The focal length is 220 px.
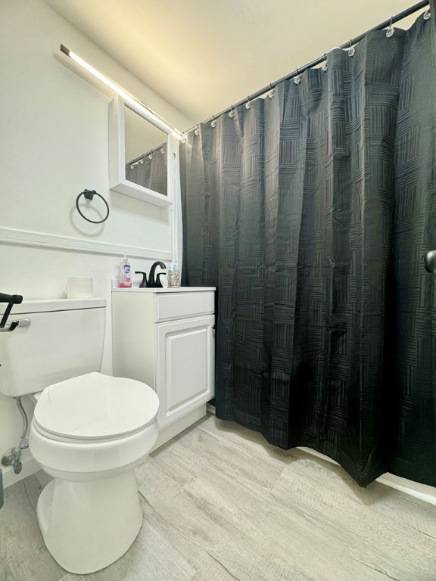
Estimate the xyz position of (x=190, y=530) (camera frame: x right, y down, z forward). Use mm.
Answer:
(-100, 874, 807)

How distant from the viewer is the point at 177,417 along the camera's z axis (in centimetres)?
118

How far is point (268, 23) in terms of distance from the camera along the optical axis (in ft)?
3.66

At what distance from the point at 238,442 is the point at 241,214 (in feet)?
4.31

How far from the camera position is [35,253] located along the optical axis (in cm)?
104

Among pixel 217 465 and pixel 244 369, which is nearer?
pixel 217 465

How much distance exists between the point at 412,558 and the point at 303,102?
6.22ft

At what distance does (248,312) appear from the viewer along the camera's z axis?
1303 millimetres

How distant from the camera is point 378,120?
914 mm

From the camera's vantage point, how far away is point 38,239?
3.38ft

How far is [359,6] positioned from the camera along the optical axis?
3.41 feet

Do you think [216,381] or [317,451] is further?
[216,381]

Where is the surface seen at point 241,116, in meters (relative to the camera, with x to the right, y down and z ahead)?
(0.14, -1.04, 1.33)

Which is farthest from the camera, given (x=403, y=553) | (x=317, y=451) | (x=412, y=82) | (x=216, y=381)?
(x=216, y=381)

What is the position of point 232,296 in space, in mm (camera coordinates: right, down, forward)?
(85, 35, 1352)

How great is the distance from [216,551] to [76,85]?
213 cm

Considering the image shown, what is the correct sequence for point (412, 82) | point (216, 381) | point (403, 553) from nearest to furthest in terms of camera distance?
point (403, 553) < point (412, 82) < point (216, 381)

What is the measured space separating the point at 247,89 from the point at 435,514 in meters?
2.40

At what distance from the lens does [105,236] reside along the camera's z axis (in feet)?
4.20

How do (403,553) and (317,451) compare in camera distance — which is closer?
(403,553)

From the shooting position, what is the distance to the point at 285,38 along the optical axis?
3.87 feet

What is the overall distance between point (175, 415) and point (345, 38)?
2184 millimetres

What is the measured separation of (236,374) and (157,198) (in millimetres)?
1224
